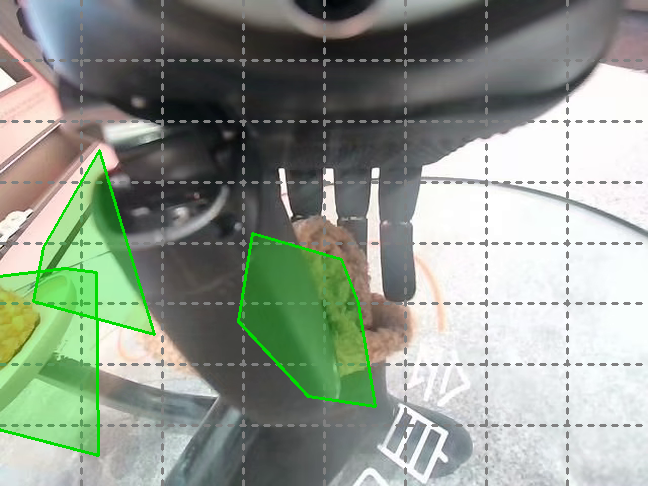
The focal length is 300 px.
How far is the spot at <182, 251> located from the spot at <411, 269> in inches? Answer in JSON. {"estimate_in": 4.0}
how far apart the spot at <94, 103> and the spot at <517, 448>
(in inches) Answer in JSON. {"estimate_in": 7.1}
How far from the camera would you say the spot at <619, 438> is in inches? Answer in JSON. {"estimate_in": 4.8}
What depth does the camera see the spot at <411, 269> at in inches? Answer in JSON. {"estimate_in": 5.1}
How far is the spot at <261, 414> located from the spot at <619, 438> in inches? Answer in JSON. {"estimate_in": 5.8}
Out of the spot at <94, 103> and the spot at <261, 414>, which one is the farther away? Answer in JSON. {"estimate": "spot at <261, 414>"}
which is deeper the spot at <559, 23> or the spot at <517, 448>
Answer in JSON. {"estimate": "spot at <517, 448>"}
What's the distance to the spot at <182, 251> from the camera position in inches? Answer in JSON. {"estimate_in": 1.9}
